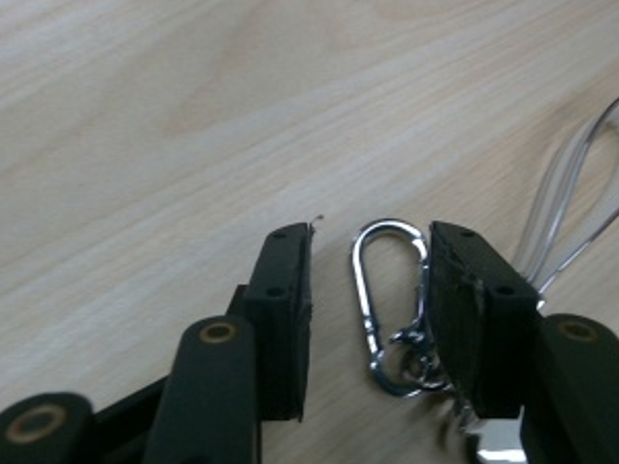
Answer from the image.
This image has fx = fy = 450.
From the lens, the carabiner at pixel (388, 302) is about 4.7 inches away.
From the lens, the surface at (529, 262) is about 4.9 inches away.
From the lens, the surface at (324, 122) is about 5.2 inches away.
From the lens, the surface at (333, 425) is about 4.4 inches away.
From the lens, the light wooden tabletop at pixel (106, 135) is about 5.0 inches away.
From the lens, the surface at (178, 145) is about 5.0 inches away.
